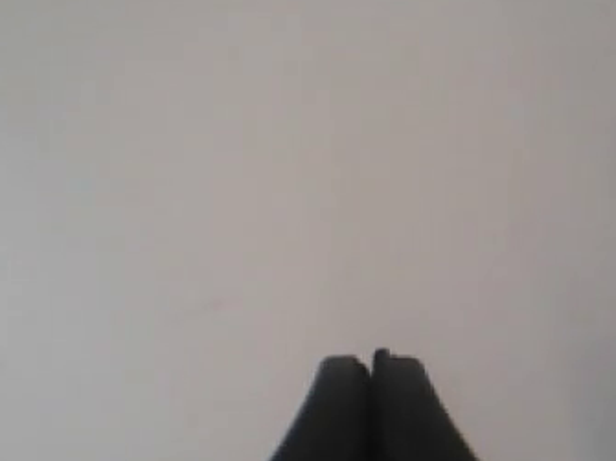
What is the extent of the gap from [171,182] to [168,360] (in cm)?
7.6

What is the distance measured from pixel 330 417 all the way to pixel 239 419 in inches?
7.14

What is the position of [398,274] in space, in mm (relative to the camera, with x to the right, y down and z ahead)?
(29, 14, 292)

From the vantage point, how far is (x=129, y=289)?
0.31 metres

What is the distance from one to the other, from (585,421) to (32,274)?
0.635 feet

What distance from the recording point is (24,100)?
38.9 centimetres

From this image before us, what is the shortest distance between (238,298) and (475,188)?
0.09 metres

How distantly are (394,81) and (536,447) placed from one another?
15.5cm

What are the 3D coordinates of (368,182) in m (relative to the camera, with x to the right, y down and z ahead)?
(0.021, -0.017, 0.318)

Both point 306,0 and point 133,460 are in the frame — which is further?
point 306,0

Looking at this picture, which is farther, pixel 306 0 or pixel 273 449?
pixel 306 0

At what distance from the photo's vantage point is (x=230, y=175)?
1.101 ft

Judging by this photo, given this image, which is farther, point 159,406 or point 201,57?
point 201,57

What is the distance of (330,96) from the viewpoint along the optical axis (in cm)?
34.9

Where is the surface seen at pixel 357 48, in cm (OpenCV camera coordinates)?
(2.0, -7.4, 36.2)

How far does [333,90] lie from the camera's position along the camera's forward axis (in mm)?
350

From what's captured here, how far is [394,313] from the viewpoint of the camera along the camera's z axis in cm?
28.4

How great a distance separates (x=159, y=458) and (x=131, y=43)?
196 mm

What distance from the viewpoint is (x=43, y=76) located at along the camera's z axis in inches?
15.59

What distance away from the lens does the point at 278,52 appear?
1.219ft

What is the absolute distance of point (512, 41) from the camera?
0.34 m
